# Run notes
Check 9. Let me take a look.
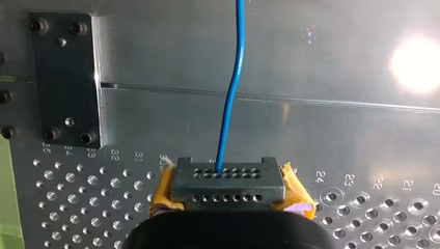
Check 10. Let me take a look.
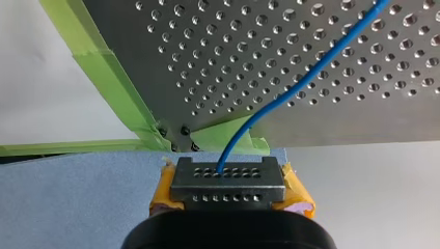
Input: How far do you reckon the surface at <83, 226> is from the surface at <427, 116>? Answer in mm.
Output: Best guess: 532mm.
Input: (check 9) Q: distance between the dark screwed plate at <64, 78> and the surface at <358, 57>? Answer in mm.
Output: About 207mm.
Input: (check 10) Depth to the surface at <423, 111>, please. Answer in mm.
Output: Somewhere near 281mm.
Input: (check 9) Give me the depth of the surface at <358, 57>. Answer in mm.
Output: About 202mm.
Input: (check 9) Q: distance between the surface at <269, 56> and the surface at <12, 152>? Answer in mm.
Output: I'd say 227mm.
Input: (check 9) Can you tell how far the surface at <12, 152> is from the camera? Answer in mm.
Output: Roughly 265mm.
